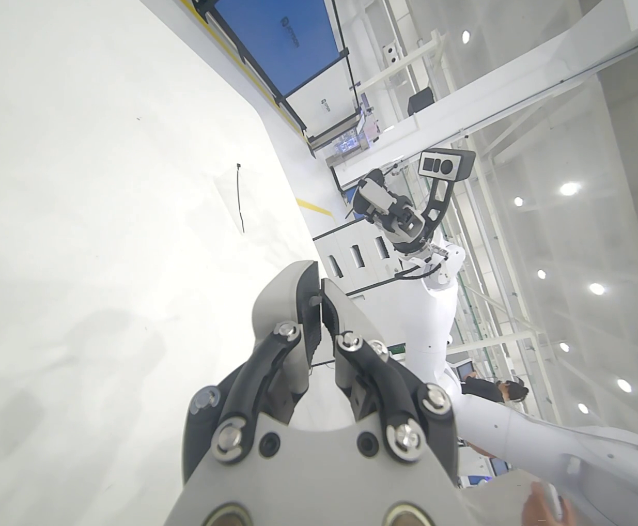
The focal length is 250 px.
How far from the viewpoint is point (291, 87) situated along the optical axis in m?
2.834

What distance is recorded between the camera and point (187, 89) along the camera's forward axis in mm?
376

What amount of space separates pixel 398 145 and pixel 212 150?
338.2 centimetres

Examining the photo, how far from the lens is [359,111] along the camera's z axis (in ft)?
12.409

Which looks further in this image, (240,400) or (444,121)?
(444,121)

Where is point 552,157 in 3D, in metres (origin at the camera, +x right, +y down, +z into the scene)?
(2.840, -1.287, 2.862)

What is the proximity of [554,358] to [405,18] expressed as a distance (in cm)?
594.1

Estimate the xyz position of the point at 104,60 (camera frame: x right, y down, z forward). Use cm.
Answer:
(-22.6, -21.4, 24.6)

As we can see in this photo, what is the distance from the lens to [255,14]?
6.390 feet

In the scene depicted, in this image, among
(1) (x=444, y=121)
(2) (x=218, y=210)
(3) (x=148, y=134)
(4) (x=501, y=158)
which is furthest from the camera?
(4) (x=501, y=158)

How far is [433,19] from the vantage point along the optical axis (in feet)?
11.896

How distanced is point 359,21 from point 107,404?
17.033ft

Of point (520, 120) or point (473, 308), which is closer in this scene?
point (520, 120)

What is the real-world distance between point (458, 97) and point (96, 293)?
3.578 m

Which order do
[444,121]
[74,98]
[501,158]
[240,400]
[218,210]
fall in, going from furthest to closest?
1. [501,158]
2. [444,121]
3. [218,210]
4. [74,98]
5. [240,400]

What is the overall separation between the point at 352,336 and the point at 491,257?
5256 mm

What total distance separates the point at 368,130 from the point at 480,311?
3.993 m

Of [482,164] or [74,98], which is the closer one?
[74,98]

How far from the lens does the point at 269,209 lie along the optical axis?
0.513 meters

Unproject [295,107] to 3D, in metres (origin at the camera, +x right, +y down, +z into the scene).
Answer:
(-0.322, -2.090, 3.296)

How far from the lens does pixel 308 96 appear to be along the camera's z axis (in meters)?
3.186

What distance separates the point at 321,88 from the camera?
3135mm

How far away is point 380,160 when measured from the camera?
3.417m
